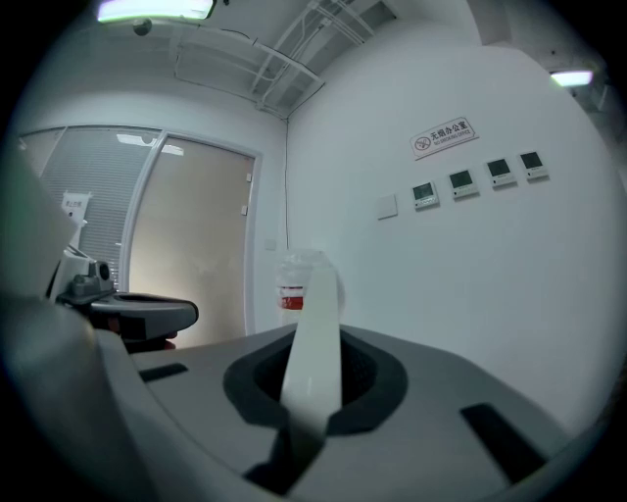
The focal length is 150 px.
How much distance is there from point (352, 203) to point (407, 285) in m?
0.437

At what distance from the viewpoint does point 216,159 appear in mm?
1051

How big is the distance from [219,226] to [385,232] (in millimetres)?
1153

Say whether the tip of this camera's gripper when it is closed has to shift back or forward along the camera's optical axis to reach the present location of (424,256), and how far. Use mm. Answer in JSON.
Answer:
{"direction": "forward", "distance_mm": 320}

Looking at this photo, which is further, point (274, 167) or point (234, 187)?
point (274, 167)

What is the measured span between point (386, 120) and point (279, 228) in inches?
42.58

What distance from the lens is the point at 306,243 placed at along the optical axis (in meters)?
0.955

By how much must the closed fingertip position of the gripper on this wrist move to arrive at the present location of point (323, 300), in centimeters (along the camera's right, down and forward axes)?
(1.2, -1.2, 1.1)

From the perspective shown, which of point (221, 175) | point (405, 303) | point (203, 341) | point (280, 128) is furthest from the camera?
point (280, 128)

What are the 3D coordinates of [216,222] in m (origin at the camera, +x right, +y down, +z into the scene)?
(-0.796, -0.221, 1.022)

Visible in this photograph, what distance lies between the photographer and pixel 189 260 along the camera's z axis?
0.868 meters

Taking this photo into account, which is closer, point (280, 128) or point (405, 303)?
point (405, 303)

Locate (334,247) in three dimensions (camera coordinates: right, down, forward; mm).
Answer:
(90, -13, 754)

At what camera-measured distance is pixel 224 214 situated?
1.073m

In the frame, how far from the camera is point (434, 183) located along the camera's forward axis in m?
0.400

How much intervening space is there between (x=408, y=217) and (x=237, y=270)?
1.166 meters

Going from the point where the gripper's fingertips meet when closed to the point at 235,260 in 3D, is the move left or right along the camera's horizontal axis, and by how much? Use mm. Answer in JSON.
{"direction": "left", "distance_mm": 639}

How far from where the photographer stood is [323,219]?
83.8 centimetres

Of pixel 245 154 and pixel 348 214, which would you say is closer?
pixel 348 214

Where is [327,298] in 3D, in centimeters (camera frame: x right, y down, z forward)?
(0.9, 4.0, 11.9)

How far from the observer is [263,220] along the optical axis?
1224mm

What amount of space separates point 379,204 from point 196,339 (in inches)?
56.32

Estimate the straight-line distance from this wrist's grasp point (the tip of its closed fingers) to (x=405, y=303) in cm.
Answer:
49.6

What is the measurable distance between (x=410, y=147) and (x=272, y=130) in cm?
161.4

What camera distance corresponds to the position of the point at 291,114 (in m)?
1.474

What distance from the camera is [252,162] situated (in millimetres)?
1267

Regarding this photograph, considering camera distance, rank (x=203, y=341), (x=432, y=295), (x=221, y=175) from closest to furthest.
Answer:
(x=432, y=295) → (x=203, y=341) → (x=221, y=175)
